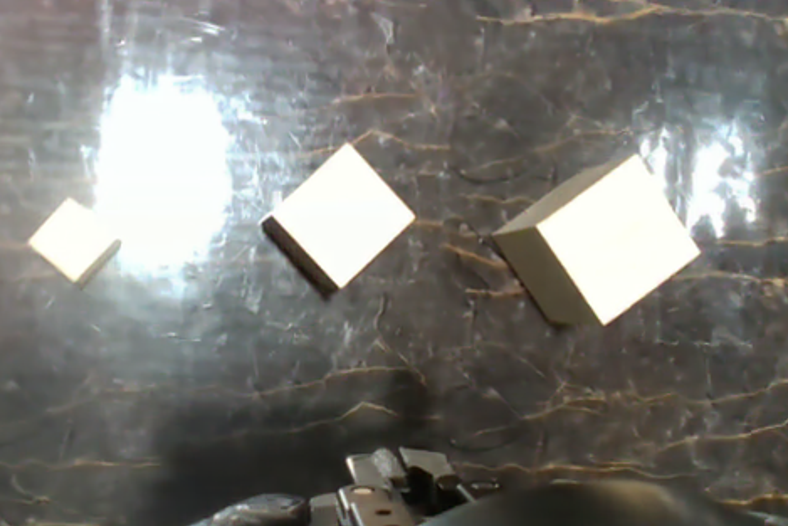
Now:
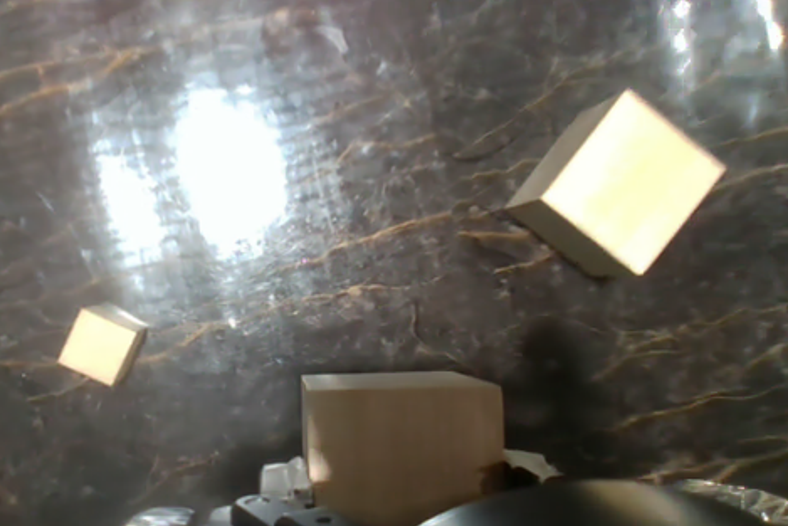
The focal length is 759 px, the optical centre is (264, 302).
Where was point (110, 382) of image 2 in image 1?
[72, 281]
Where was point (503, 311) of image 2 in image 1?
[462, 330]
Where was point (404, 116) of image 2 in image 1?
[426, 121]
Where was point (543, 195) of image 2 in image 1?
[538, 224]
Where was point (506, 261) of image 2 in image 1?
[479, 284]
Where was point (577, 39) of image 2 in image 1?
[597, 103]
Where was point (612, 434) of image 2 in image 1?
[528, 474]
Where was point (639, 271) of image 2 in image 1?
[603, 321]
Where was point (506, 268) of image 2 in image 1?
[477, 290]
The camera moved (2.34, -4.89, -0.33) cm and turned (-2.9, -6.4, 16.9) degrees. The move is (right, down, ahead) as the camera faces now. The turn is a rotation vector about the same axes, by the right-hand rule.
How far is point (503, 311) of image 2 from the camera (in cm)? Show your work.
Match in image 1: (462, 330)
Lens distortion: small
With the camera's turn undone = (462, 330) rotated by (2.9, 6.4, -16.9) degrees = (549, 219)
Disparity in y = 219 - 311 = -92 px
Pixels from centre = 219 - 302 = -83 px
Depth = (focal length * move down - pixels from centre * move ahead) / disparity = (759 * (-4.89) - (-83) * (-0.33)) / (-92) = (-3711.51 - 27.39) / (-92) = -3738.9 / (-92) = 40.6 cm
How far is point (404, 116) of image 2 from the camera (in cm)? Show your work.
Match in image 1: (426, 121)
Lens distortion: small
With the camera's turn undone = (426, 121) rotated by (2.9, 6.4, -16.9) degrees = (450, 21)
Disparity in y = 21 - 116 = -95 px
Pixels from centre = 21 - 302 = -281 px
Depth = (focal length * move down - pixels from centre * move ahead) / disparity = (759 * (-4.89) - (-281) * (-0.33)) / (-95) = (-3711.51 - 92.73) / (-95) = -3804.24 / (-95) = 40.0 cm
